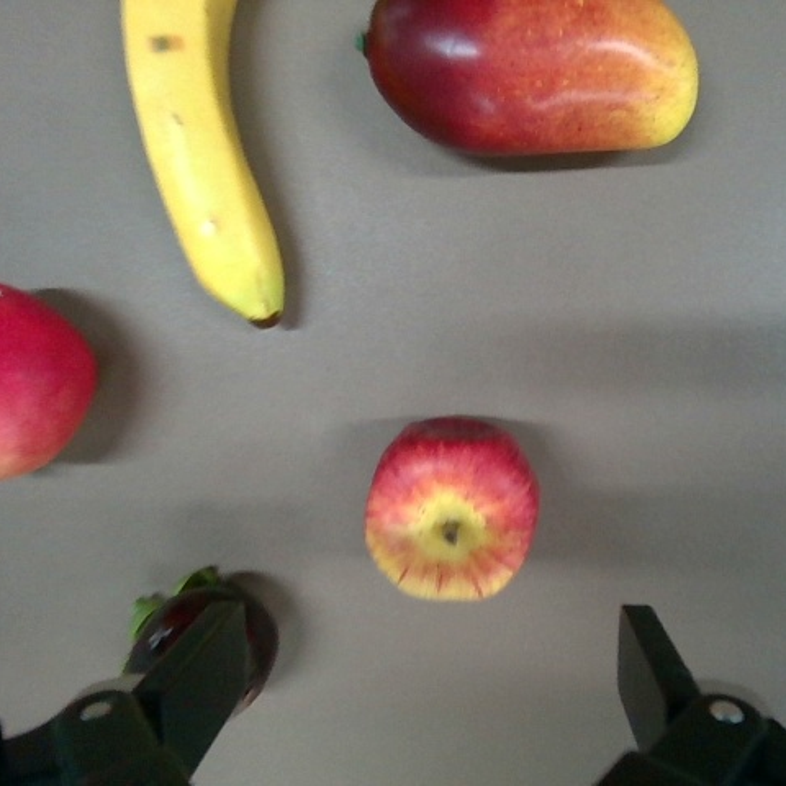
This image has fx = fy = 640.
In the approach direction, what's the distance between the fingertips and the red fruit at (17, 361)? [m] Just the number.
0.077
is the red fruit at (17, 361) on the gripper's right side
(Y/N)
N
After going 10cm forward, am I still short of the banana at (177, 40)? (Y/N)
N
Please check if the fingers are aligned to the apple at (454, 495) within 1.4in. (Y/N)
Y
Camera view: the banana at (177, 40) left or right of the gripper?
left
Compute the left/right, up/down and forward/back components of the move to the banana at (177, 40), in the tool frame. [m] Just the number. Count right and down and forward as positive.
-0.098, -0.188, 0.084
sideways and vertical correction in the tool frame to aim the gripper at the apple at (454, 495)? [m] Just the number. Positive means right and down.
0.004, -0.023
